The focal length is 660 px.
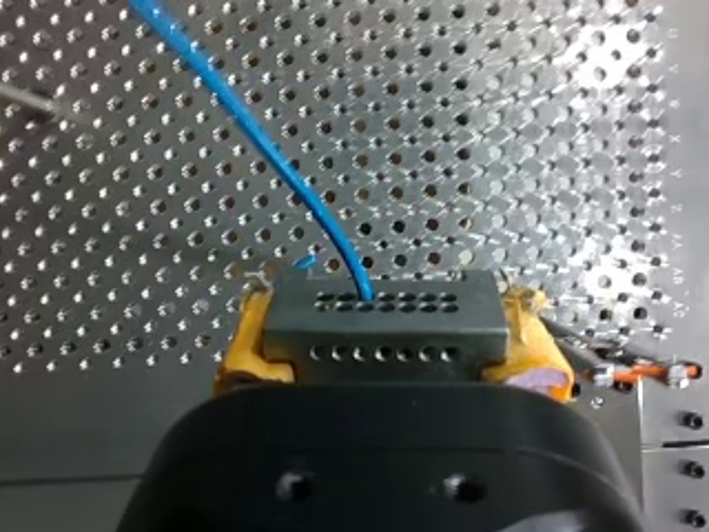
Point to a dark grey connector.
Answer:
(382, 302)

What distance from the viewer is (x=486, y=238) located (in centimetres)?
38.7

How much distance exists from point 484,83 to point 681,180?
128 mm

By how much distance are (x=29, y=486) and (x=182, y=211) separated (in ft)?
0.628

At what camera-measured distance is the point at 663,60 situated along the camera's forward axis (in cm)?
37.5

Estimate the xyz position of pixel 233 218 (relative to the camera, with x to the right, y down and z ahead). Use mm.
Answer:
(-71, -28, 394)

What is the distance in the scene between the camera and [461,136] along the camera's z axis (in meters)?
0.384

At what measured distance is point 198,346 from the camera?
0.400 m

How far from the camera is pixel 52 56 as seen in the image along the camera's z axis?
393 millimetres

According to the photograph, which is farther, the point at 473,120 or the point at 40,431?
the point at 40,431

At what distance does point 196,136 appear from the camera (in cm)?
39.2

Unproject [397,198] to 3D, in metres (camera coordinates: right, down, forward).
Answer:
(0.026, -0.040, 0.392)

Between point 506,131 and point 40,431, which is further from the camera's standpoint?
point 40,431

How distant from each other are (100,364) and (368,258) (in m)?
0.172

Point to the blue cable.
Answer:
[249,123]

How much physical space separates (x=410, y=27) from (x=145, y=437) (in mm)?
288

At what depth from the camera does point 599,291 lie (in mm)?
386

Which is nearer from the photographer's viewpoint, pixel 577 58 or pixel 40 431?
pixel 577 58

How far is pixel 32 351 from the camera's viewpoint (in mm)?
406
